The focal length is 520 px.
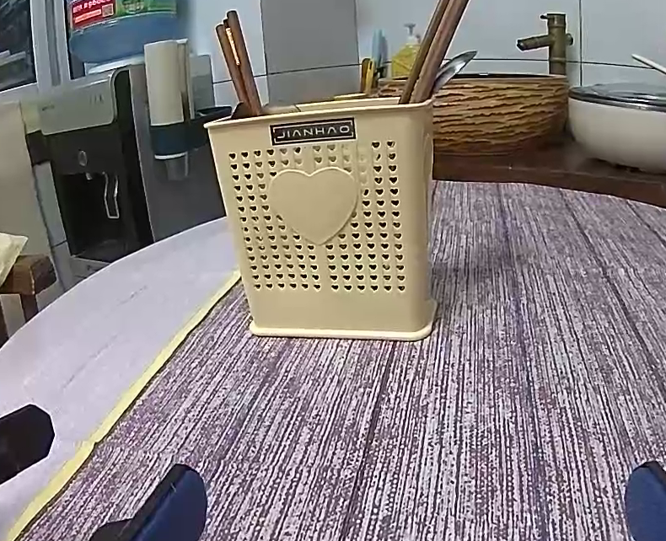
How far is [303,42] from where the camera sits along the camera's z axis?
1134 mm

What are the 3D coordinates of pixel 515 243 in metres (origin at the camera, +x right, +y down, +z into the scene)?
(0.176, -0.029, 0.484)

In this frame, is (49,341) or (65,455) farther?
(49,341)

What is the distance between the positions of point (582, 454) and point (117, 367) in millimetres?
313

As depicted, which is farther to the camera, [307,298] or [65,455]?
[307,298]

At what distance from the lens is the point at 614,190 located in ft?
2.34

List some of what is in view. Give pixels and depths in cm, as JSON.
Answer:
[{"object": "metal spoon", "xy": [455, 68], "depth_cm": 30.4}, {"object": "white pan", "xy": [649, 123], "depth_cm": 66.0}, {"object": "round table", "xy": [497, 447], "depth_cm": 23.5}, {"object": "woven basket", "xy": [489, 110], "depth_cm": 83.1}, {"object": "cream perforated utensil holder", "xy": [329, 224], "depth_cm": 32.5}]

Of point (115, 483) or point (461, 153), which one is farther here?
point (461, 153)

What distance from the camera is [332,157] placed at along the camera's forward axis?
0.31 m

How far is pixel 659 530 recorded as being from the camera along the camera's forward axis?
0.08 m

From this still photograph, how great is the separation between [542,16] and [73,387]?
110.5 cm

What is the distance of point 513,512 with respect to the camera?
196 millimetres

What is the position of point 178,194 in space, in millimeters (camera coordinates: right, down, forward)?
(-338, -168, 1090)

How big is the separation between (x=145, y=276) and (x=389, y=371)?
1.040ft

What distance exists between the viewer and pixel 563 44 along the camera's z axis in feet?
3.26

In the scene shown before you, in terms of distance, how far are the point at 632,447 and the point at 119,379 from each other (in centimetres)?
32.6

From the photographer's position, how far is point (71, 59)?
44.68 inches

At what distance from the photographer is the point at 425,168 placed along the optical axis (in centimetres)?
30.6
